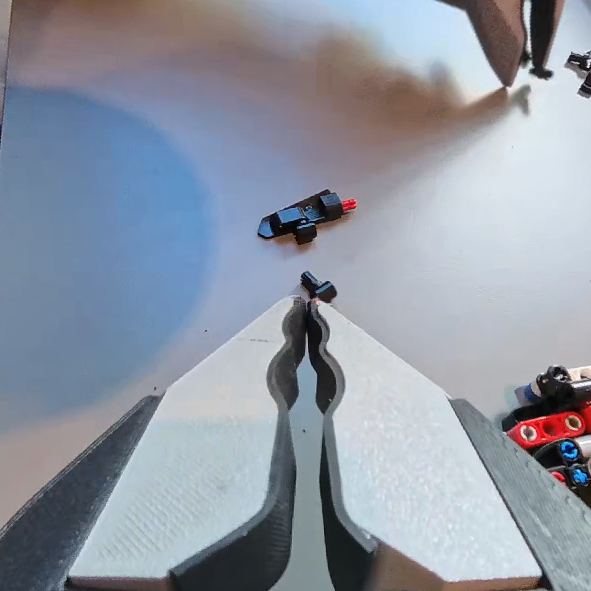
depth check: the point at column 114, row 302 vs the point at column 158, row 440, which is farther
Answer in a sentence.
The point at column 114, row 302 lies farther out.
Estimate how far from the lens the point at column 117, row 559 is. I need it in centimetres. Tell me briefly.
Roughly 6.3 cm from the viewpoint.
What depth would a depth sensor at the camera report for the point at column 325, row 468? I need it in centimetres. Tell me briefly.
Somewhere near 8.1 cm.
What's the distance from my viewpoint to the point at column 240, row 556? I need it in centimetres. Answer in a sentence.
It's 6.4 cm away.
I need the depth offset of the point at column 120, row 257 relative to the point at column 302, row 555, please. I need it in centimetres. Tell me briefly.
Something like 6.0 cm.
